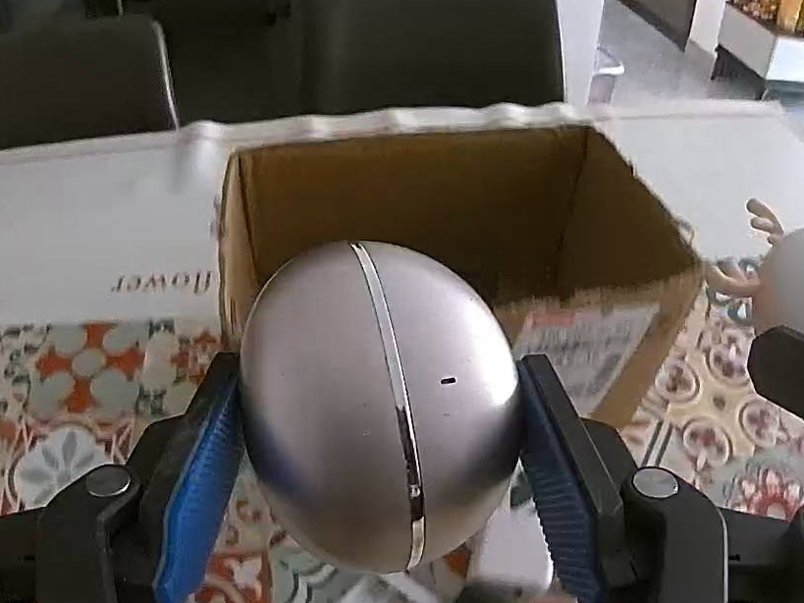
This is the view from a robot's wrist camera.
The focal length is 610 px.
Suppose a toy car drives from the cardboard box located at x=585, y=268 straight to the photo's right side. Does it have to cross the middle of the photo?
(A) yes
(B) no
(B)
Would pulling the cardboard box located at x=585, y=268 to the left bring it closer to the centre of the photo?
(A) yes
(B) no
(A)
